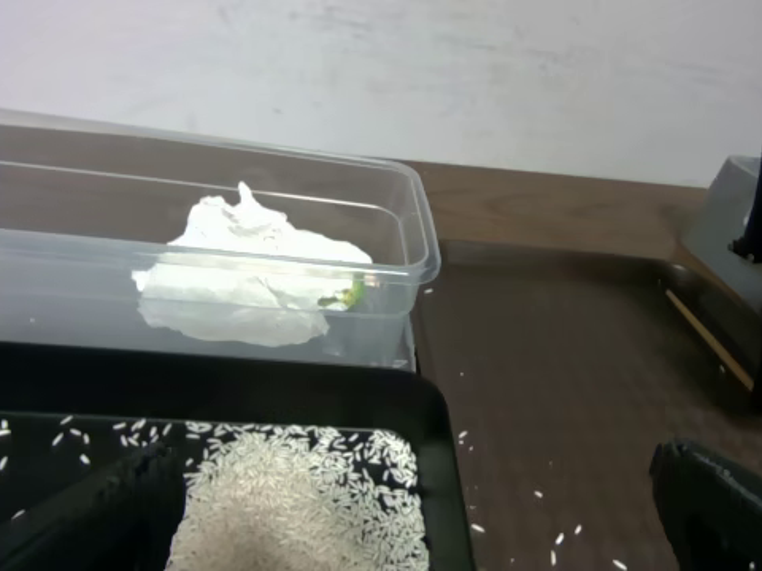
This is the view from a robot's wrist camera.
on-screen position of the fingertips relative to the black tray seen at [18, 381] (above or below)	Below
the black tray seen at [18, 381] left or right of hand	Left
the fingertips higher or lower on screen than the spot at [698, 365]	Lower
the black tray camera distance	25.0 cm
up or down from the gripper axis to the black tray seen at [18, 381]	Down
